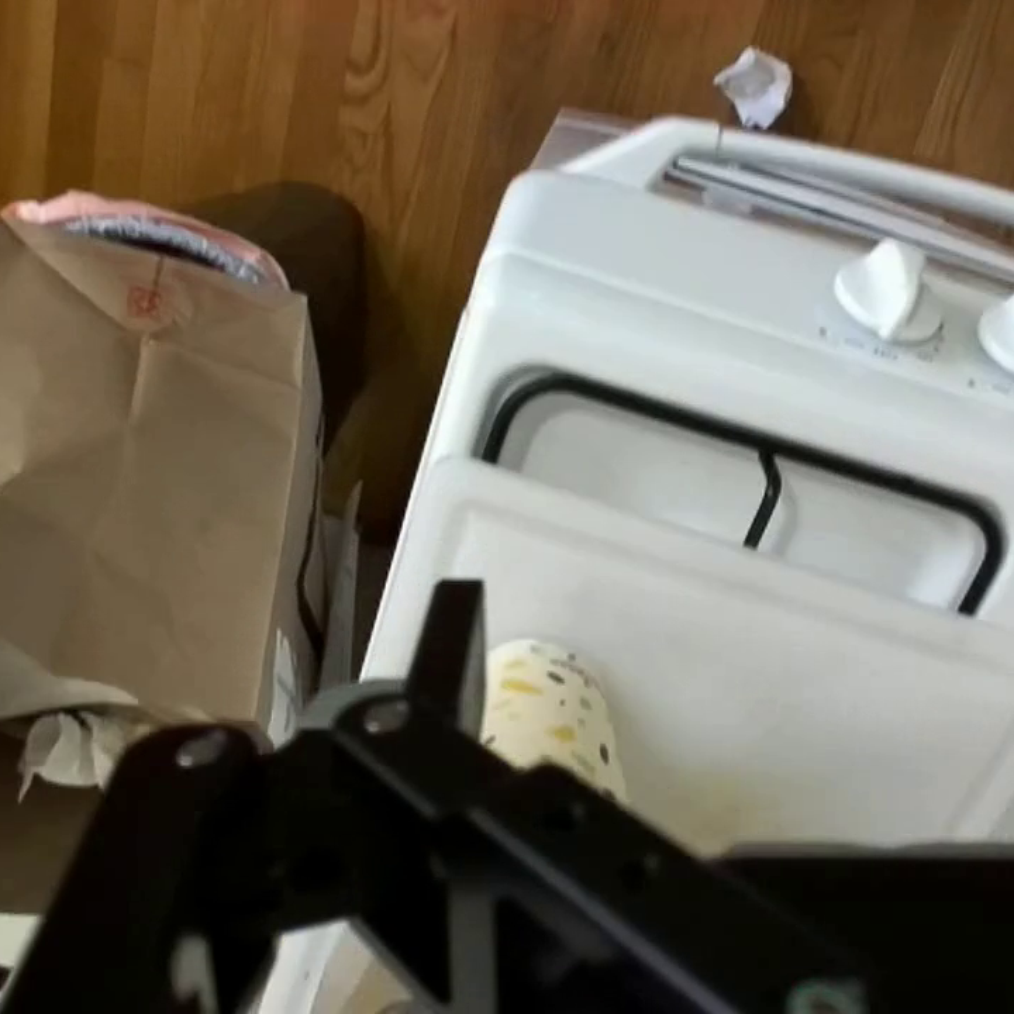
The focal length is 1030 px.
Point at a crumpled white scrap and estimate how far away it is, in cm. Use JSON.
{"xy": [755, 88], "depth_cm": 133.2}
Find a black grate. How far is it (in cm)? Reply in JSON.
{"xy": [765, 449], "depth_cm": 43.9}
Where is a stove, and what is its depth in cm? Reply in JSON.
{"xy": [668, 297], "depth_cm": 45.2}
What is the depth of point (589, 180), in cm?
50.9
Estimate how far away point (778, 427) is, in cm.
43.8
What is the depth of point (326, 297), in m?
1.147
